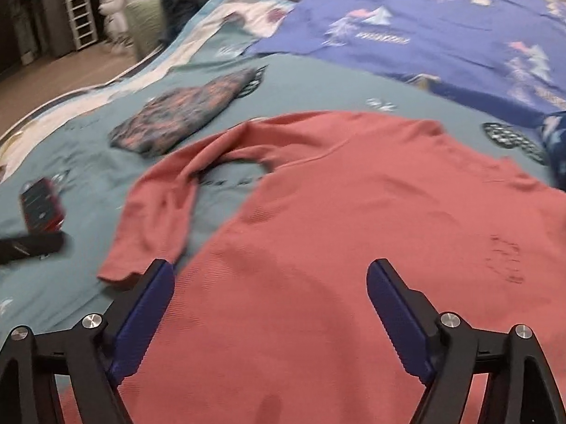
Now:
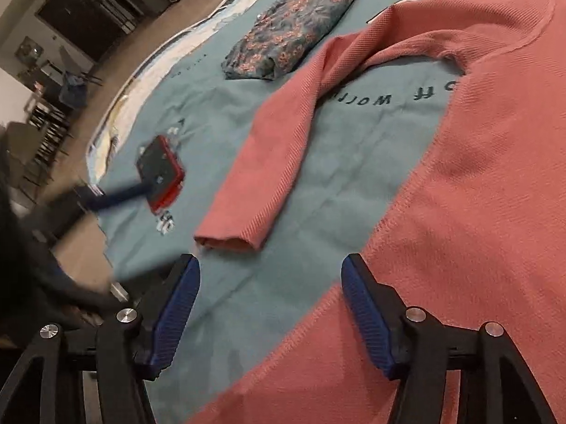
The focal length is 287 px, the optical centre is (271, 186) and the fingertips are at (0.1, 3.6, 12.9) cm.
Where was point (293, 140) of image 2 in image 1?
[160, 205]
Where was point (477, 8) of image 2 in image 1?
[296, 133]
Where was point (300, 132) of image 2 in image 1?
[166, 200]
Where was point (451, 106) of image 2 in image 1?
[256, 189]
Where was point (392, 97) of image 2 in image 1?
[226, 182]
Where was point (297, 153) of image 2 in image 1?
[163, 214]
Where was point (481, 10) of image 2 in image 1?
[299, 134]
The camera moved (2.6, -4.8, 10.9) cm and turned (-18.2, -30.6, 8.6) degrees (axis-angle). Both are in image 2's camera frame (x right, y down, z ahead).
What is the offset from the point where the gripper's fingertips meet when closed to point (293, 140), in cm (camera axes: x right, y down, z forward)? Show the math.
Same point in image 1: (160, 205)
Lens distortion: too large to triangulate
Depth by eye ≈ 20.0 cm
Right of the camera = (x - centre x) × depth / focal length = (293 - 271) × 20.0 / 287 = 1.5 cm
Down from the camera = (y - centre y) × depth / focal length = (140 - 186) × 20.0 / 287 = -3.2 cm
From the fingertips = (right, down, depth) - fingertips = (1.5, -3.2, 20.0) - (0.1, 3.6, 12.9) = (1.4, -6.8, 7.1) cm
Between the fingers? no
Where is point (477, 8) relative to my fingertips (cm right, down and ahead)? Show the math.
Same point in image 1: (296, 133)
Lens distortion: too large to triangulate
Depth by eye ≈ 13.2 cm
Right of the camera ≈ 14.5 cm
Down from the camera ≈ -12.5 cm
From the fingertips = (right, down, depth) - fingertips = (14.5, -12.5, 13.2) - (0.1, 3.6, 12.9) = (14.4, -16.1, 0.3) cm
Between the fingers? no
